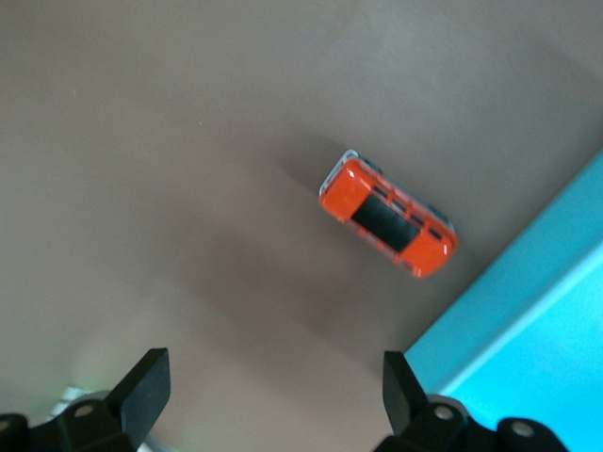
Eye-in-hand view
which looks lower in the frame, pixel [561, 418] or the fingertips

Pixel [561, 418] is lower in the frame.

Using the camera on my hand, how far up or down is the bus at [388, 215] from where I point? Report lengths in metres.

To line the gripper up with the bus at [388, 215] in its own frame, it must move 0.055 m up.

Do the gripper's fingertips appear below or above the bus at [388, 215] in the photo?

In the photo, the gripper's fingertips are below the bus at [388, 215].

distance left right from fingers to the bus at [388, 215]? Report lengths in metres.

For the fingers to line up with the bus at [388, 215], the hand should shift 0.078 m right.

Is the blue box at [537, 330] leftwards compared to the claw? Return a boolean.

false

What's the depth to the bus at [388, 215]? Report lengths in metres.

The bus at [388, 215] lies at roughly 0.283 m from the camera.

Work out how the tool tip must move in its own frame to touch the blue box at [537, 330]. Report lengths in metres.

In the end effector's own frame, reaching the blue box at [537, 330] takes a move of 0.237 m right, 0.060 m down and 0.175 m forward.

